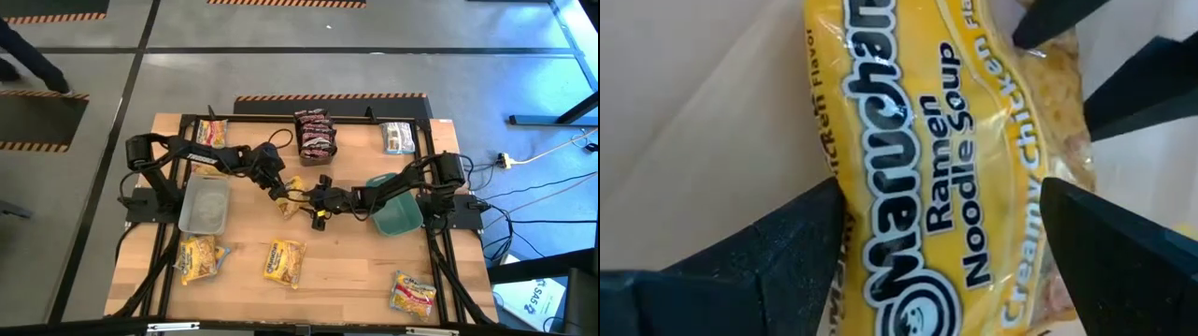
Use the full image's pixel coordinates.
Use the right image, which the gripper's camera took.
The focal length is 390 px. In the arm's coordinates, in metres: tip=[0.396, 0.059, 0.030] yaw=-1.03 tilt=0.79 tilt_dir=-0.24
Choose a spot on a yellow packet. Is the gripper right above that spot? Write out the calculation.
Yellow packet: at (939, 157)
Going straight down, the gripper lands at: (940, 191)
Gap right in the image ≈ 0.001 m
Gap up in the image ≈ 0.010 m
Image right, in the arm's axes = (cos(yaw), sin(yaw)) = (cos(-1.03), sin(-1.03)) = (0.515, -0.857)
Image up, in the arm's axes = (-sin(yaw), cos(yaw)) = (0.857, 0.515)
Move = gap right · image right + gap up · image up = 0.001 · (0.515, -0.857) + 0.010 · (0.857, 0.515) = (0.009, 0.004) m
New position = tip + move = (0.396, 0.059) + (0.009, 0.004) = (0.405, 0.063) m
Distance to move = √(0.009² + 0.004²) = 0.010 m
Lined up (within 0.02 m)? 0.010 < 0.02, so yes
